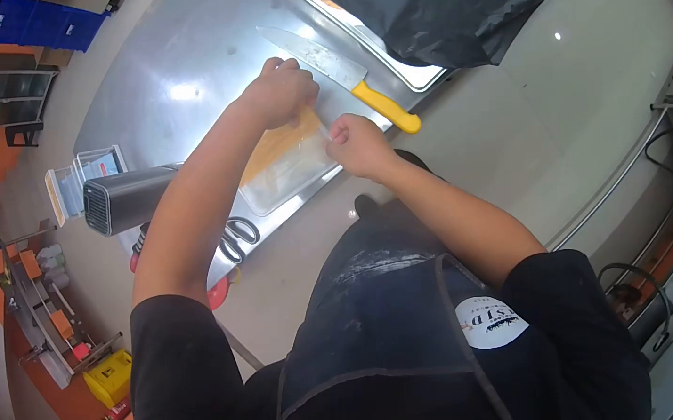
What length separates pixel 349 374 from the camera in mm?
187

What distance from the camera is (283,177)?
1.631 feet

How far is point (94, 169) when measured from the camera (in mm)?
592

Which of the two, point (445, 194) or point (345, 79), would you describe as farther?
point (345, 79)

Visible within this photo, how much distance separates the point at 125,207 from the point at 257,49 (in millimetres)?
442

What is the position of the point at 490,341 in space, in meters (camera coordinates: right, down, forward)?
(0.125, 0.110, 0.196)

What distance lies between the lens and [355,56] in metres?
0.476

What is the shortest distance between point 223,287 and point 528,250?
1.213m

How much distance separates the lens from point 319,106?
541mm

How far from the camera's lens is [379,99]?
0.476 m

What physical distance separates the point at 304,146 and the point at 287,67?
0.141 m

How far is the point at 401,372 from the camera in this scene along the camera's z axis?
18.5 cm

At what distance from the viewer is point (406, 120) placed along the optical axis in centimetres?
47.3

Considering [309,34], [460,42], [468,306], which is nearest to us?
[468,306]

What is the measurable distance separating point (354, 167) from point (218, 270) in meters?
0.439

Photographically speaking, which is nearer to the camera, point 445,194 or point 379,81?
point 445,194

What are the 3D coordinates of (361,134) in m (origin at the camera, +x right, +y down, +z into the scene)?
(0.036, -0.104, 0.394)

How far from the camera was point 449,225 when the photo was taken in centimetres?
34.7

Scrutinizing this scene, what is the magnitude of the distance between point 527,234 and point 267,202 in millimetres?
422

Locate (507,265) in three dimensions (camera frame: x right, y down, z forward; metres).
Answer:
(0.216, 0.072, 0.317)

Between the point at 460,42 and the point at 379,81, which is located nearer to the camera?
the point at 460,42

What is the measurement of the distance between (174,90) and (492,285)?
0.730 m

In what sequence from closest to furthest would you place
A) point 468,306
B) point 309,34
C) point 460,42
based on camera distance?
point 468,306 → point 460,42 → point 309,34
